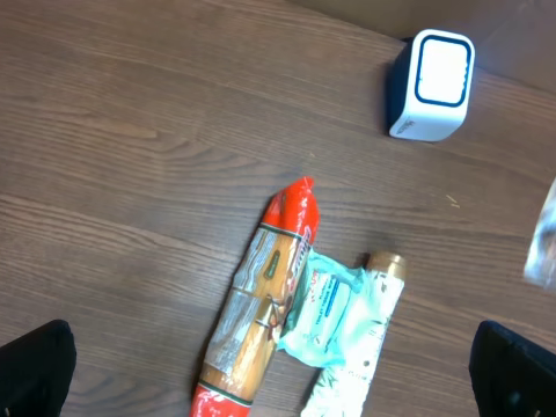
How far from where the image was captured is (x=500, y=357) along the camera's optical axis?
8.2cm

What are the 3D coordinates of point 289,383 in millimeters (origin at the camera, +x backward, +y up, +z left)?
(-434, -203, -12)

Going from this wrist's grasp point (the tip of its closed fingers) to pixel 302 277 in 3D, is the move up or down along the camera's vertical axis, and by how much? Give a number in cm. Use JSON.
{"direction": "down", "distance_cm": 4.6}

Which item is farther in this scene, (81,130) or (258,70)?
(258,70)

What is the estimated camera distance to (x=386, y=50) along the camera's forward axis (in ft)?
1.87

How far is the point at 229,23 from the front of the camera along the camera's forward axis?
1.713 feet

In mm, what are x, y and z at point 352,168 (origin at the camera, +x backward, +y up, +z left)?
(-512, 54, -101)

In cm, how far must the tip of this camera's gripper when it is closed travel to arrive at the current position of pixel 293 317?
34.0

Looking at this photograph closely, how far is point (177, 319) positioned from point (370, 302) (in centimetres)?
22.0

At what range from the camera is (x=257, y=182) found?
1.572 feet

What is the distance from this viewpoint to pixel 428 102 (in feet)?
1.59

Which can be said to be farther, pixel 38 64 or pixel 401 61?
pixel 401 61

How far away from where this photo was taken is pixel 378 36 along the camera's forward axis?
0.57m

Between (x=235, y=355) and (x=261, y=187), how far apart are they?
203mm

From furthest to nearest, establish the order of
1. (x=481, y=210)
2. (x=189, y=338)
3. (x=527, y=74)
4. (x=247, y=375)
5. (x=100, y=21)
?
(x=527, y=74)
(x=481, y=210)
(x=100, y=21)
(x=189, y=338)
(x=247, y=375)

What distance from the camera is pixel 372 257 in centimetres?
45.9

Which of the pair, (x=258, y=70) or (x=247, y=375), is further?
(x=258, y=70)

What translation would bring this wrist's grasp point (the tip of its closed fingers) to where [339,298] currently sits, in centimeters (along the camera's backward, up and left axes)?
(-34.1, -7.0, -7.5)

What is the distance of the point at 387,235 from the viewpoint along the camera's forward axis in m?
0.50

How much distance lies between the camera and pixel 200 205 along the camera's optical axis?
457 millimetres

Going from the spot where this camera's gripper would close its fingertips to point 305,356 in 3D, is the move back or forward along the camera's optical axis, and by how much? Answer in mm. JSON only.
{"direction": "forward", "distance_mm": 322}

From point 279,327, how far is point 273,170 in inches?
7.65

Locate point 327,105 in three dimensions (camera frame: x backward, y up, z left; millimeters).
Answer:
(-526, 142, -68)

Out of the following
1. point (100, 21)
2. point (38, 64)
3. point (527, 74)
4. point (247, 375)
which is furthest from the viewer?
point (527, 74)

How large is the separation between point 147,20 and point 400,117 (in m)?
0.36

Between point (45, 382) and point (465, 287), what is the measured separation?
1.735 feet

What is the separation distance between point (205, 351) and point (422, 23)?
0.53 meters
